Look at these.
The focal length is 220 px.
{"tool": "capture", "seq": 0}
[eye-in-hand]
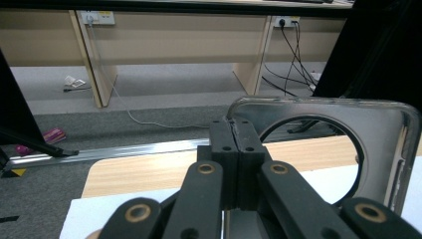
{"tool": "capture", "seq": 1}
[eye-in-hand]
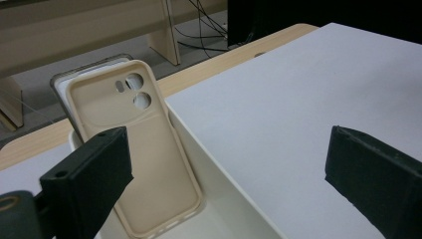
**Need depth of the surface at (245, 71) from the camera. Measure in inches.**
17.5

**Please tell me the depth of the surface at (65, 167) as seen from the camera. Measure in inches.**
2.5

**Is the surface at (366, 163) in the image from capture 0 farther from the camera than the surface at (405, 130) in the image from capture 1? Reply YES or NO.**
NO

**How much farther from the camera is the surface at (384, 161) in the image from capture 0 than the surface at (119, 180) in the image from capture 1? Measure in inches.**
1.9

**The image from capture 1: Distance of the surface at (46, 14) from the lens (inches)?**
46.8

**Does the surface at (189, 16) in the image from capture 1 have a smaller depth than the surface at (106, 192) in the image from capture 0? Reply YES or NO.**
NO

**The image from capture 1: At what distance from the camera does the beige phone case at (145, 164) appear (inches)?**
8.7

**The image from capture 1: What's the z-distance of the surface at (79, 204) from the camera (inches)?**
2.4

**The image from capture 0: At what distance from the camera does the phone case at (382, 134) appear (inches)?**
5.0

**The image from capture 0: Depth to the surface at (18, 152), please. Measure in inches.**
46.0

